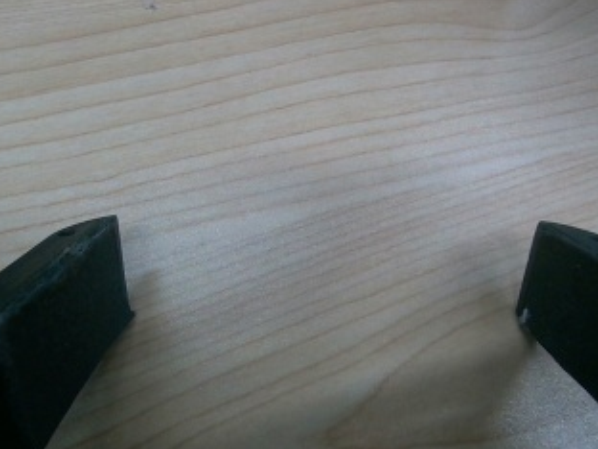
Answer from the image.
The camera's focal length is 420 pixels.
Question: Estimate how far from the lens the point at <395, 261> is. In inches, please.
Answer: It's 4.1 in away.

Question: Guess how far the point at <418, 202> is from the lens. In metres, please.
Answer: The point at <418, 202> sits about 0.112 m away.

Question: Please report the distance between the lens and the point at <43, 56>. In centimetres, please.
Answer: It's 12.7 cm away.

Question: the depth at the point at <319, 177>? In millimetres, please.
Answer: That's 114 mm.

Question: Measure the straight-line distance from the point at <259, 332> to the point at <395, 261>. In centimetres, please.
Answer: My estimate is 3.8 cm.

